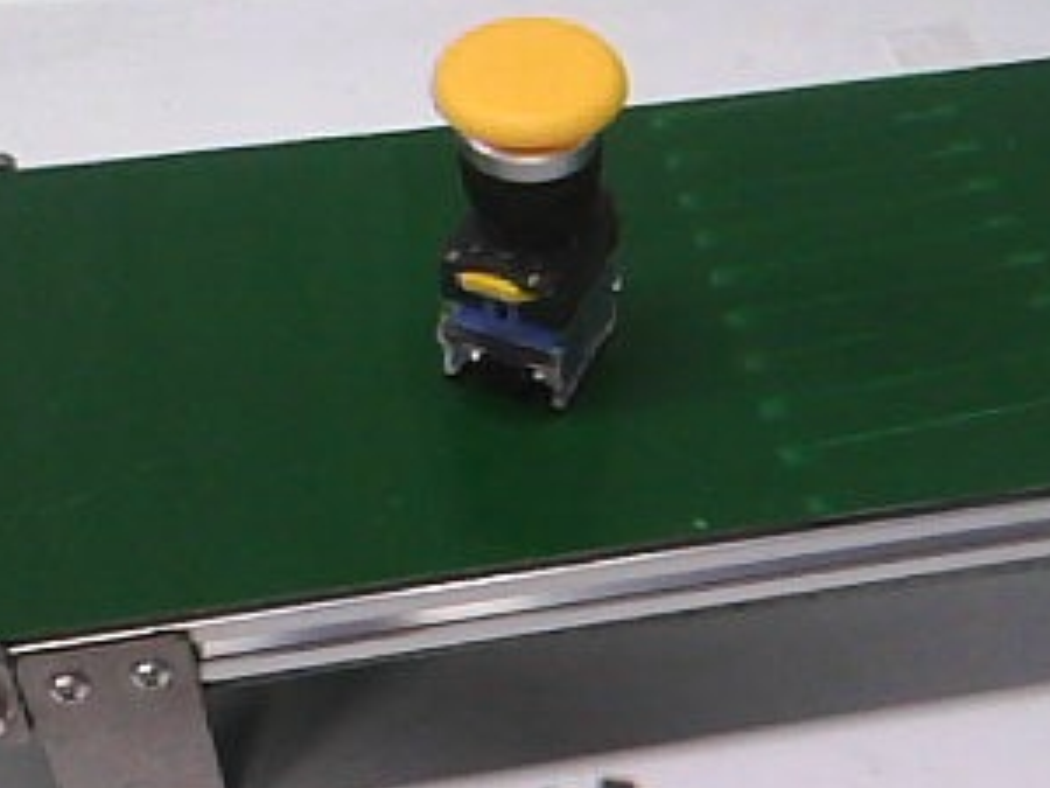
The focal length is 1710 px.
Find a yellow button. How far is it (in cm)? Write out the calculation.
Position in the image: (533, 82)
Endpoints: (435, 85), (628, 85)
Span in pixels = 628 - 435 = 193 px
Real span ≈ 3.7 cm
Depth = focal length · real span / span in pixels = 1710 · 3.7 / 193 = 32.8 cm
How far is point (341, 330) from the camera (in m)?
0.39
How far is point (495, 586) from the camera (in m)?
0.34
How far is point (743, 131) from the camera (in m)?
0.44
